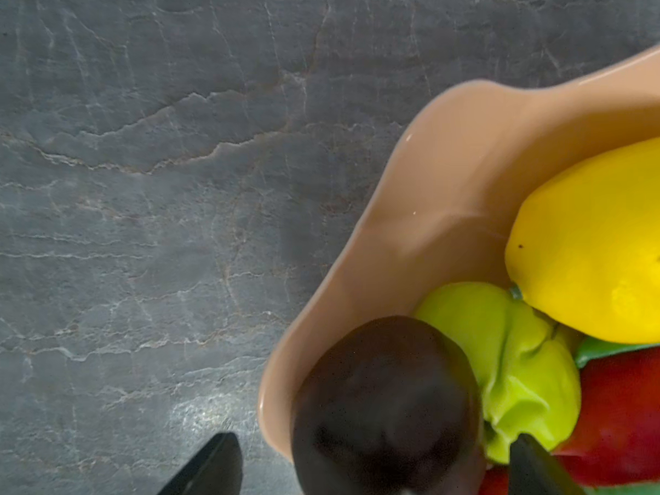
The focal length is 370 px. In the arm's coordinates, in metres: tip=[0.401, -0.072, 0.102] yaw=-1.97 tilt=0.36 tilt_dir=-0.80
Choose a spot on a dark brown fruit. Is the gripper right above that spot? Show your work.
Dark brown fruit: pixel (384, 414)
Where the gripper would land: (365, 452)
Offset right in the picture ≈ 0.006 m
Offset up in the picture ≈ 0.008 m
Picture right, in the arm's axes = (cos(yaw), sin(yaw)) = (cos(-1.97), sin(-1.97)) = (-0.389, -0.921)
Picture up, in the arm's axes = (-sin(yaw), cos(yaw)) = (0.921, -0.389)
Move = offset right × picture right + offset up × picture up = 0.006 × (-0.389, -0.921) + 0.008 × (0.921, -0.389) = (0.005, -0.009) m
Target = tip + move = (0.401, -0.072) + (0.005, -0.009) = (0.406, -0.081) m
Distance to move = √(0.005² + (-0.009)²) = 0.010 m
Lined up (within 0.02 m)? 0.010 < 0.02, so yes
